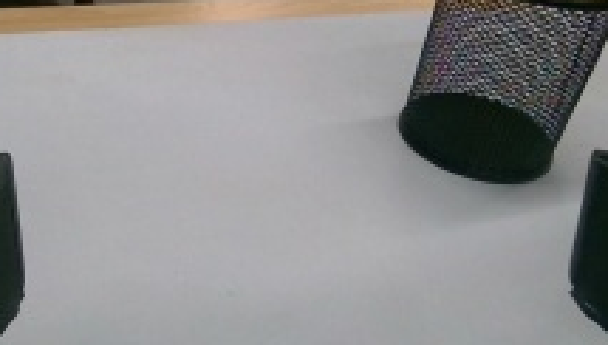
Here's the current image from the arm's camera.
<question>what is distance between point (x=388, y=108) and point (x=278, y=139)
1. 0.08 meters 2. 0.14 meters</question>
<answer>1</answer>
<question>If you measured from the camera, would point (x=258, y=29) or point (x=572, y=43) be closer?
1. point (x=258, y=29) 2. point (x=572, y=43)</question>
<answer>2</answer>
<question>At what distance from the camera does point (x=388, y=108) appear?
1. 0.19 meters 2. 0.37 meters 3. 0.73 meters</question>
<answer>2</answer>
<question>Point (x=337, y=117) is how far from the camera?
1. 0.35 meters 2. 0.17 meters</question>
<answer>1</answer>
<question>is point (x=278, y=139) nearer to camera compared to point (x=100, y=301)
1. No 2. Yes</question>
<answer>1</answer>
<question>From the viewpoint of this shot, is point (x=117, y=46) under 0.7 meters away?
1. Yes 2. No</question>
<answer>1</answer>
